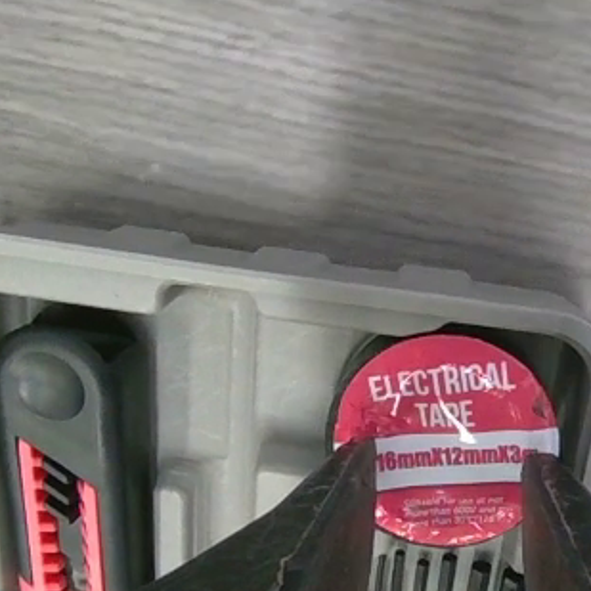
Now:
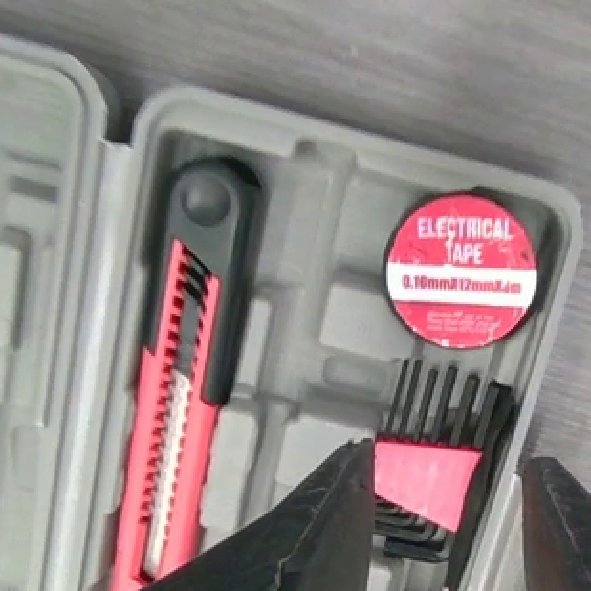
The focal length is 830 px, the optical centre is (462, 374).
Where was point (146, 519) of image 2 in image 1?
out of view
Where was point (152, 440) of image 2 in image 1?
out of view
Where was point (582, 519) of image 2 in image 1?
on the gripper
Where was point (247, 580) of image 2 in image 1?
on the gripper
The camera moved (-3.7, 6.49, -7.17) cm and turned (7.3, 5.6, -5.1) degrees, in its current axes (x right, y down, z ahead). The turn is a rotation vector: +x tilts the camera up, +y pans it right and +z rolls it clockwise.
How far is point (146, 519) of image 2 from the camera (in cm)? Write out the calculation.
Match in image 1: out of view, so can't triangulate
Estimated depth ≈ 25.5 cm
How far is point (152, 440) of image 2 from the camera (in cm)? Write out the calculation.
Match in image 1: out of view, so can't triangulate
Estimated depth ≈ 24.4 cm
